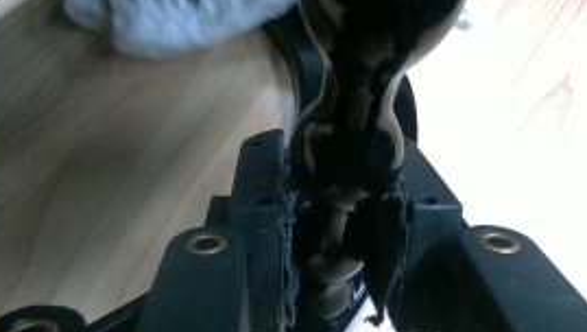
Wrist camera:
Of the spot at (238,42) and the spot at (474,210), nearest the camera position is the spot at (474,210).
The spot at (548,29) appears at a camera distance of 21cm.
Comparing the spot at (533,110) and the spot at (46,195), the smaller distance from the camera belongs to the spot at (46,195).
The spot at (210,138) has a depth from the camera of 17cm.
